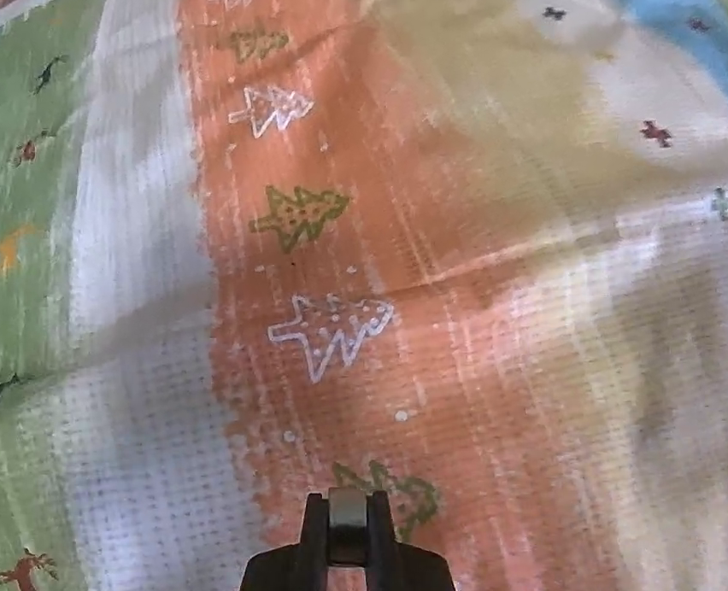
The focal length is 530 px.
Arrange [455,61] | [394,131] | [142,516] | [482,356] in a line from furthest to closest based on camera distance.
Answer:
[455,61] > [394,131] > [482,356] > [142,516]

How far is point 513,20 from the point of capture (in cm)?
28.9

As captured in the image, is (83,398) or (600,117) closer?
(83,398)

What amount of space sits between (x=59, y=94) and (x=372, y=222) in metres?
0.231

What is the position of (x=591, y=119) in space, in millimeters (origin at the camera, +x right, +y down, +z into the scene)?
(116, -94, 242)

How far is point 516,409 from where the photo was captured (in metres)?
0.178

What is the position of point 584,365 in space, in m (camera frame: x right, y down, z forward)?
(0.084, 0.024, 0.185)

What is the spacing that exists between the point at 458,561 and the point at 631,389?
9.2 cm

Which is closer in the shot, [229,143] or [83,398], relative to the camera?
[83,398]

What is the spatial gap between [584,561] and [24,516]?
0.205 meters

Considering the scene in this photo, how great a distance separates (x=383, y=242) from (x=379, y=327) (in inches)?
1.69

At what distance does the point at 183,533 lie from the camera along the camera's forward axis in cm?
15.4

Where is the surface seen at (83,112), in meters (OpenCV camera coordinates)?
(-0.162, -0.115, 0.267)

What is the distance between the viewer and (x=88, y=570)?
0.146 metres

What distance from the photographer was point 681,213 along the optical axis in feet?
0.678

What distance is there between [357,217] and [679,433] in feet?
0.513

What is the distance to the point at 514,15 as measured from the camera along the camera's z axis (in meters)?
0.292

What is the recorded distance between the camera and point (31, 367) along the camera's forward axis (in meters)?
0.188

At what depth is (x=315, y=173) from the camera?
0.233 meters

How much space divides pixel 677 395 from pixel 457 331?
9.3 centimetres

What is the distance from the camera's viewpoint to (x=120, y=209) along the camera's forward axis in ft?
0.744

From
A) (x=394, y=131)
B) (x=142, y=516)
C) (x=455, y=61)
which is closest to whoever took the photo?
(x=142, y=516)

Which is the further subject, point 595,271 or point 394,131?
point 394,131
